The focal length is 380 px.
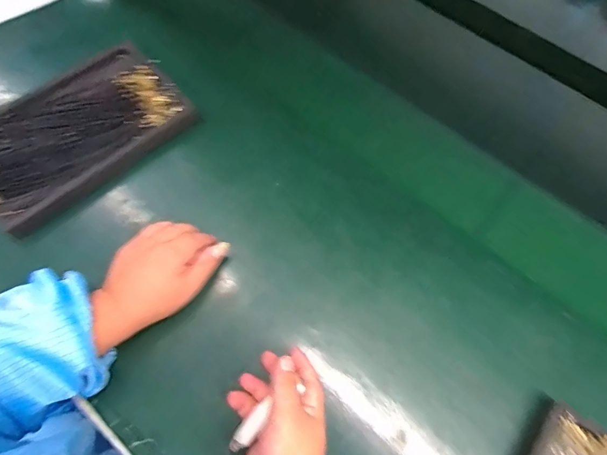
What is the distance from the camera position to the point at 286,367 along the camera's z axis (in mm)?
326

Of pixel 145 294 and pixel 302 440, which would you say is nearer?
pixel 302 440

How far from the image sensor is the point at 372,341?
39.2cm

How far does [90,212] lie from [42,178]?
0.219 feet

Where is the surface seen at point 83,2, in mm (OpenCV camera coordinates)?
(-327, -336, 575)

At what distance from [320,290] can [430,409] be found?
0.160m

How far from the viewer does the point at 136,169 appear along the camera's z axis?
0.457 metres

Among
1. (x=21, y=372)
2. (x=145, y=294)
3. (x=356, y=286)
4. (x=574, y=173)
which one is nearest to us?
(x=21, y=372)

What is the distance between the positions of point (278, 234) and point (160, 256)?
0.131 m

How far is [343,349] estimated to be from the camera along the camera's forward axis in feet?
1.278

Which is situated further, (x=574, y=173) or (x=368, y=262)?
(x=574, y=173)

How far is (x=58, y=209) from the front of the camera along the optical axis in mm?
431

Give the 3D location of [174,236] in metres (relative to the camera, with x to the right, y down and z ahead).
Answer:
(-0.129, 0.010, 0.385)

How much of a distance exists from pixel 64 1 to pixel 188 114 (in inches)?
12.05

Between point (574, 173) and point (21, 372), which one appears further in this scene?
point (574, 173)

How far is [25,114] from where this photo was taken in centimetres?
45.9

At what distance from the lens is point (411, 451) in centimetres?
34.5

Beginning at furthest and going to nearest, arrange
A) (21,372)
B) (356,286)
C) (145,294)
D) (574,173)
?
1. (574,173)
2. (356,286)
3. (145,294)
4. (21,372)

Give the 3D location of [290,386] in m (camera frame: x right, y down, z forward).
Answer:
(-0.011, 0.133, 0.317)

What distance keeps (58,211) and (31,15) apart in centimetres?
34.3

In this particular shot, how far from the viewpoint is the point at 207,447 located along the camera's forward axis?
1.160 feet

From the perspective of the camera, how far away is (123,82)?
0.474m
